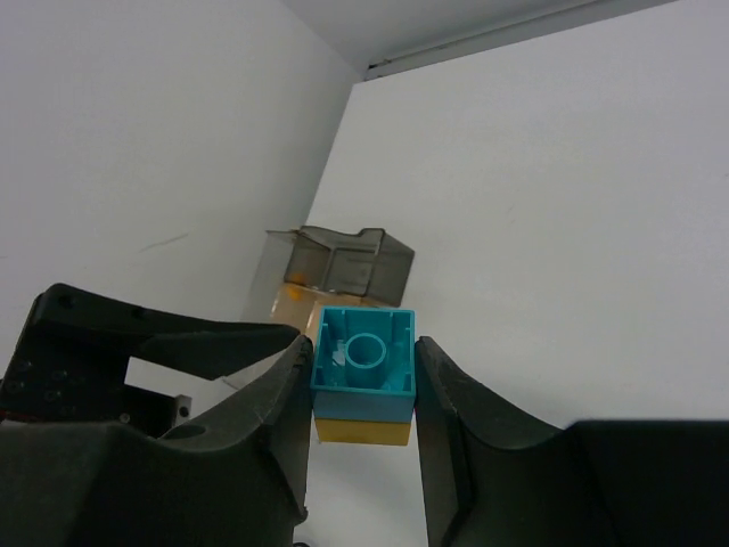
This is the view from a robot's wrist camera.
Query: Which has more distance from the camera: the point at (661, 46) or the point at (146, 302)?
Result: the point at (146, 302)
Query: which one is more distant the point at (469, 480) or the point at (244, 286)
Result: the point at (244, 286)
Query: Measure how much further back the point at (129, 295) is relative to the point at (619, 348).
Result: 27.6 cm
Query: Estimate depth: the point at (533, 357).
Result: 40.7 cm
